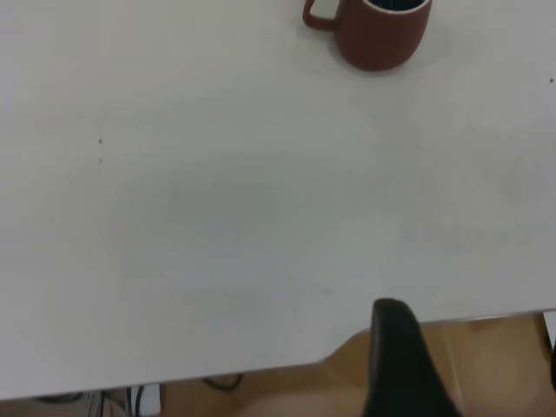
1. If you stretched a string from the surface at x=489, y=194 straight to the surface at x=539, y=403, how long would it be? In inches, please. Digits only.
43.8
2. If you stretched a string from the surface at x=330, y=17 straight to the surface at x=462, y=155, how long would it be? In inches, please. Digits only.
8.4
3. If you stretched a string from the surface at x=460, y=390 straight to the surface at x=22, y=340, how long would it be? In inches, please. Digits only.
48.3
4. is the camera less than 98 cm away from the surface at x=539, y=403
No.
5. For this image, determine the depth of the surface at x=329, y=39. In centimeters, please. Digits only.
58.9
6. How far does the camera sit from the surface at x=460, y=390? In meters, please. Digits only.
1.410
